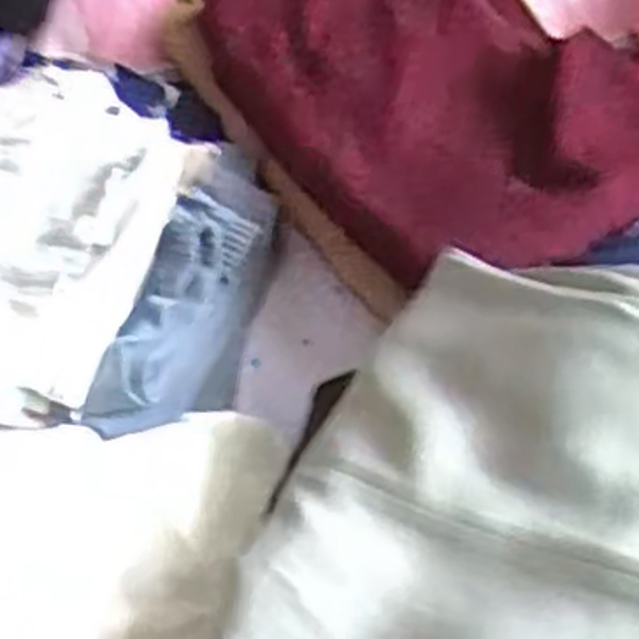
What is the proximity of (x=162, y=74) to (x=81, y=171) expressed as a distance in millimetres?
147

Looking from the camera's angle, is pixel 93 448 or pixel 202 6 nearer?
pixel 93 448

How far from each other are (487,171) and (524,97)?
7.9 cm

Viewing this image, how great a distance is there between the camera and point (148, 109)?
33.20 inches

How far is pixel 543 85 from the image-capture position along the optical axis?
2.593 feet

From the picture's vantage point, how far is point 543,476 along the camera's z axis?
552 mm

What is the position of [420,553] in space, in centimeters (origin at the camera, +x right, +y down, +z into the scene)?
(4.9, 11.4, 53.3)

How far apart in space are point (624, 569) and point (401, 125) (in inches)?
14.77

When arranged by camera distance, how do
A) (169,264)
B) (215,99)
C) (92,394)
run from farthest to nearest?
(215,99), (169,264), (92,394)

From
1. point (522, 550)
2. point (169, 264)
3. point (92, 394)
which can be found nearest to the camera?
point (522, 550)

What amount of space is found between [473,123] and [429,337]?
0.23 meters

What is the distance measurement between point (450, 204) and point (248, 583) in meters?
0.30

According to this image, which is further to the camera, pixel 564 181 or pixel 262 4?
pixel 262 4

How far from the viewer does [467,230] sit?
71.7 cm

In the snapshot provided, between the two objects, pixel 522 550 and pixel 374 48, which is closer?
pixel 522 550

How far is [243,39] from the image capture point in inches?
34.21

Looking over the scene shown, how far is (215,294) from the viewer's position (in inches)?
29.70

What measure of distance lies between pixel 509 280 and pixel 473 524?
0.15m

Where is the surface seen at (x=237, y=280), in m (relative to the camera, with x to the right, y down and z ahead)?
(-0.057, -0.027, 0.765)

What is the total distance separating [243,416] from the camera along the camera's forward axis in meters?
0.70

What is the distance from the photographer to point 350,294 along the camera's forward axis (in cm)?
77.3

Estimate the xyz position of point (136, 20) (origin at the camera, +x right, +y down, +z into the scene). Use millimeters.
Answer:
(-156, -252, 940)

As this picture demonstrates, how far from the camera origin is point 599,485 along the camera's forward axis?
1.780 ft
